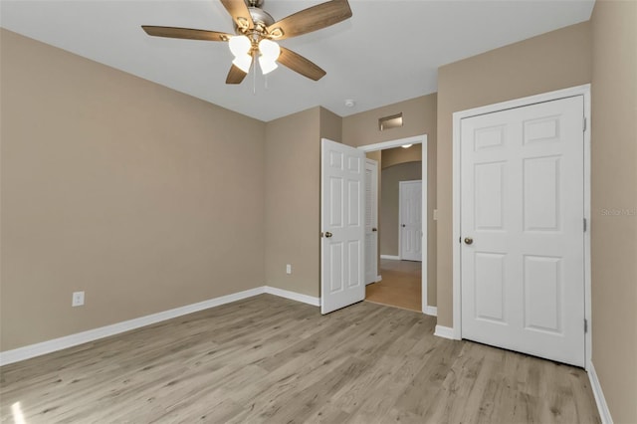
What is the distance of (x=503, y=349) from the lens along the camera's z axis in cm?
245

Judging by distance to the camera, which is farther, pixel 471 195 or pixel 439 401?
pixel 471 195

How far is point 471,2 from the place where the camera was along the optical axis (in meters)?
1.96

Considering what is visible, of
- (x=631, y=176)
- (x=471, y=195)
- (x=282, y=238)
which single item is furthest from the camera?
(x=282, y=238)

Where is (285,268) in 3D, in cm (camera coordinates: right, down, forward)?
(-49, 83, 415)

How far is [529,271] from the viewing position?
2.35 m

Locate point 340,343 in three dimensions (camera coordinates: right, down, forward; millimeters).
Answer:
(209, 1231, 2633)

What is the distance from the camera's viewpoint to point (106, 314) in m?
2.77

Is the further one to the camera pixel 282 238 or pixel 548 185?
pixel 282 238

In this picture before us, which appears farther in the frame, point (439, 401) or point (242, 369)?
point (242, 369)

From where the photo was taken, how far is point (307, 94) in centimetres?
342

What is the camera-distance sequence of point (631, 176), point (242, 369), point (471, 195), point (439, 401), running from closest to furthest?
point (631, 176) → point (439, 401) → point (242, 369) → point (471, 195)

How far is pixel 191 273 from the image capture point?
11.4ft

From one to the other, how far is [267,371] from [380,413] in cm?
90

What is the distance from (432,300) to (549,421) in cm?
175

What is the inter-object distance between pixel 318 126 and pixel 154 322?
3062mm

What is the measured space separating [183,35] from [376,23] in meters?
1.40

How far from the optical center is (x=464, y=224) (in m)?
2.65

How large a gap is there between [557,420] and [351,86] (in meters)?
3.25

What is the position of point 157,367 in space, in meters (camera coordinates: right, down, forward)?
(-1.26, 1.22, 2.21)

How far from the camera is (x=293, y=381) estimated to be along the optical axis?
2027 millimetres

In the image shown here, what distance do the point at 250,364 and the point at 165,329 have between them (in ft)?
4.09

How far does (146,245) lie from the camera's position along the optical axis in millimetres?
3096
